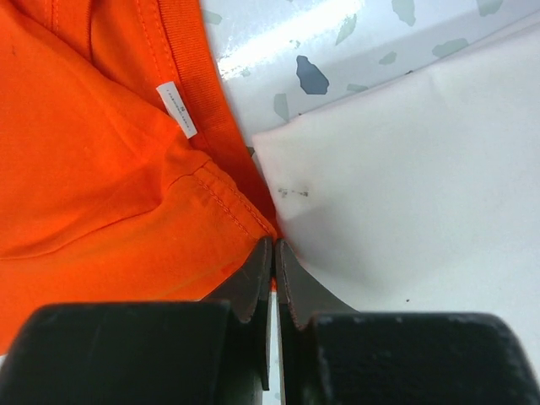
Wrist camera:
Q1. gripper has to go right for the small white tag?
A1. No.

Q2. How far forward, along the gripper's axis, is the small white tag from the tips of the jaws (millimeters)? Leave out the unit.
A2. 60

